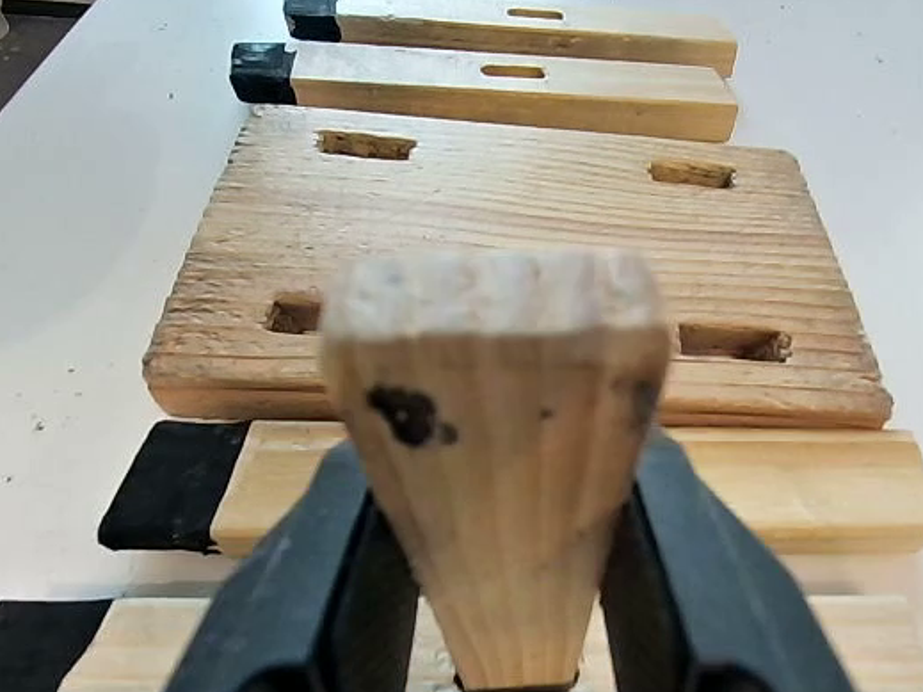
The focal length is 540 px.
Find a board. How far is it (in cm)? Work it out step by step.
Pixel: (317, 13)
Opposite edges: (285, 9), (735, 47)
Size in the image = sqrt((735 - 285)^2 + (47 - 9)^2) = 452 px
Real size ≈ 20.2 cm
Distance from the camera = focal length * real size / size in the image = 540 * 20.2 / 452 = 24.1 cm
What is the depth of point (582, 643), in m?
0.09
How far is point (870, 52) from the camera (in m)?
0.27
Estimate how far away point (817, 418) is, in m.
0.14
